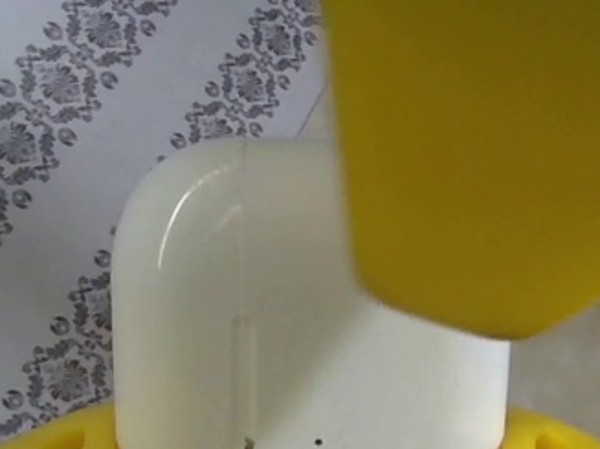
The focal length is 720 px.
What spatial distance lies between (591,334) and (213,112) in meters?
0.38

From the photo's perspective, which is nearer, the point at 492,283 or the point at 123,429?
the point at 492,283

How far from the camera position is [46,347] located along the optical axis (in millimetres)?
530

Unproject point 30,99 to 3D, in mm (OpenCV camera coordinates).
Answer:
(-200, -93, 530)

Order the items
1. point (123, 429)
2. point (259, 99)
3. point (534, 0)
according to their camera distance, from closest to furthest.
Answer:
point (534, 0)
point (123, 429)
point (259, 99)

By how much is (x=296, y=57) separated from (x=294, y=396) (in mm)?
647

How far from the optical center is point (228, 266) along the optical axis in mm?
72

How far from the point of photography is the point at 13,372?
515 mm

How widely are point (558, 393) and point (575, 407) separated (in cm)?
1.2

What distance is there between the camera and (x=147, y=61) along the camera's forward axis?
59.3 cm

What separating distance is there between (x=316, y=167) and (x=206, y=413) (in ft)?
0.09

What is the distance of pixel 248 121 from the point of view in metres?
0.66

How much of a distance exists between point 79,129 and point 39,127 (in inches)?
1.24

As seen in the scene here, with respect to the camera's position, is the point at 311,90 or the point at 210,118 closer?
the point at 210,118

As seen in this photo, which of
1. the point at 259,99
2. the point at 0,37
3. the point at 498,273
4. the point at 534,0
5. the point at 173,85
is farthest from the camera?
the point at 259,99

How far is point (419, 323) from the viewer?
7.3cm

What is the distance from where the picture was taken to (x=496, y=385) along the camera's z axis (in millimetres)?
77

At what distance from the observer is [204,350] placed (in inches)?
2.82

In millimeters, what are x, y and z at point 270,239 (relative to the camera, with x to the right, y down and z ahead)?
(-3, 1, 72)

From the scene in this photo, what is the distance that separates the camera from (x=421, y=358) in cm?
7.3

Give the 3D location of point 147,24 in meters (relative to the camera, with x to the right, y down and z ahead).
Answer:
(-0.127, -0.167, 0.594)
